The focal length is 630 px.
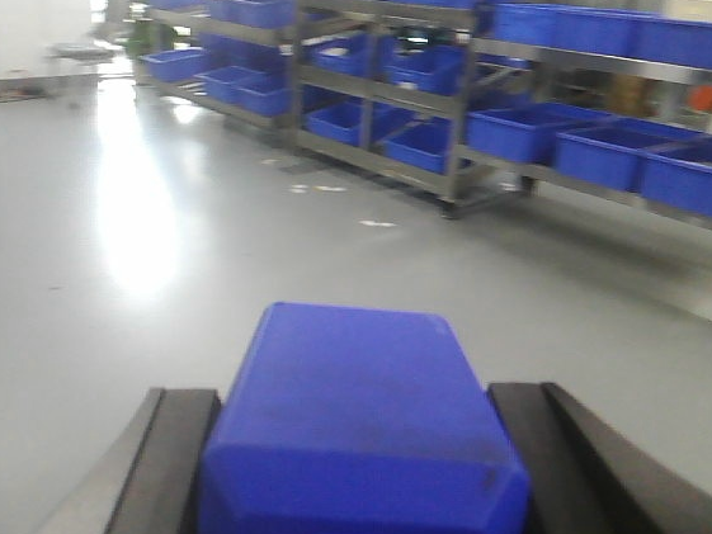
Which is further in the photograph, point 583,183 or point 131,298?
point 583,183

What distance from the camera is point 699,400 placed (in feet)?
6.22

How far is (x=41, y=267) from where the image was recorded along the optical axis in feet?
8.23

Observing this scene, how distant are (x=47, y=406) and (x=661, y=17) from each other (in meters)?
2.38

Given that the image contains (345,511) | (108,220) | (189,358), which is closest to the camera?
(345,511)

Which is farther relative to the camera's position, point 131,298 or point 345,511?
point 131,298

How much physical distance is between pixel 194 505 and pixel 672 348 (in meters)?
2.34

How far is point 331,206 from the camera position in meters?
3.28

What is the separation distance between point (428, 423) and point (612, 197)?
2.55 meters

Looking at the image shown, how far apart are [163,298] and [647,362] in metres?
1.70

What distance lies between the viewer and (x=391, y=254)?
9.052 feet

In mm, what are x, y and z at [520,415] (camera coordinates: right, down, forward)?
(28, 25, 107)

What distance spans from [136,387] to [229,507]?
1922 millimetres

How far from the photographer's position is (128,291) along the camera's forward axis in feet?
7.77

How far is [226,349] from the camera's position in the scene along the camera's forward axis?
2.06 meters

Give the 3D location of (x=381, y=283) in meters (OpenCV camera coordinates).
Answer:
(0.101, 0.066, 2.511)

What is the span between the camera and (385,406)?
3.84 inches

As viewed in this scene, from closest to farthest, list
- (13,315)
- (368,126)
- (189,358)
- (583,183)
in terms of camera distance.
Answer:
(189,358)
(13,315)
(583,183)
(368,126)

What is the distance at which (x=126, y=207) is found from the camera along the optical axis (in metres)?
3.11

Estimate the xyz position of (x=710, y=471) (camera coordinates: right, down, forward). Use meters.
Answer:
(0.904, 0.523, 1.633)

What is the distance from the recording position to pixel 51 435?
1.67 metres

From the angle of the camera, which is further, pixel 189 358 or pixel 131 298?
pixel 131 298

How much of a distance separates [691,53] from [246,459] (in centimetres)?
249.7
